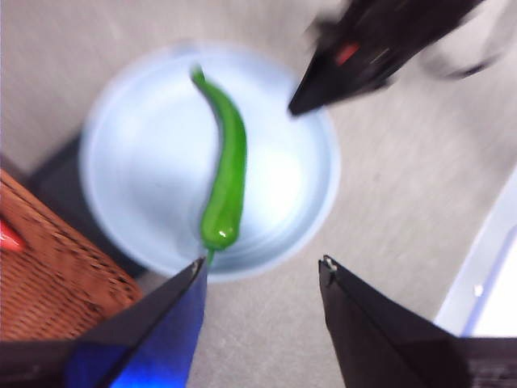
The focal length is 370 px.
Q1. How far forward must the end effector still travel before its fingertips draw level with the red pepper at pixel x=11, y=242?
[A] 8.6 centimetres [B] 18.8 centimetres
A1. B

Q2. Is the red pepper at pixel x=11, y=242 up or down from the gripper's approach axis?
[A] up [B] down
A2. B

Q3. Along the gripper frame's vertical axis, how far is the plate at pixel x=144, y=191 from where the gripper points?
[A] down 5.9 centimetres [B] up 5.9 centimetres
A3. A

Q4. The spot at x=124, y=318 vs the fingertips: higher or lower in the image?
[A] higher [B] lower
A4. B

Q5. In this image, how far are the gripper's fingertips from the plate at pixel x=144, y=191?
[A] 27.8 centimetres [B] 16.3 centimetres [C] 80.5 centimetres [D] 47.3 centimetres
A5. A

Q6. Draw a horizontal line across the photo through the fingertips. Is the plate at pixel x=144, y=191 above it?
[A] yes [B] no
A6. A

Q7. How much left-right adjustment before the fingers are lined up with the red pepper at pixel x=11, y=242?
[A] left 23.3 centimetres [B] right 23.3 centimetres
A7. A

